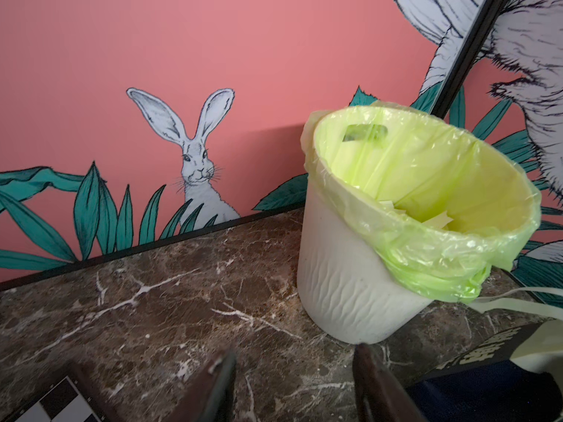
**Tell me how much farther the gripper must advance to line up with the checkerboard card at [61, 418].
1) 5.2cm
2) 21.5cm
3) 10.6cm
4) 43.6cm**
3) 10.6cm

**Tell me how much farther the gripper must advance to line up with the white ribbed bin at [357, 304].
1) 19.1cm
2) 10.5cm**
1) 19.1cm

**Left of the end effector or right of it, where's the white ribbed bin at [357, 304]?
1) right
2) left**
1) right

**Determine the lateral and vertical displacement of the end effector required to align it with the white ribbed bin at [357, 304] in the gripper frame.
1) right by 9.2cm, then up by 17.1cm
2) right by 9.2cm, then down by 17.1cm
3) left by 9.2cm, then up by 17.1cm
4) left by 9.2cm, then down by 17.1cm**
2) right by 9.2cm, then down by 17.1cm

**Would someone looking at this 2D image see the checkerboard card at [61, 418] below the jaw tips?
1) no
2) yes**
2) yes

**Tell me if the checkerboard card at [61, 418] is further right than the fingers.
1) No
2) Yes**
1) No

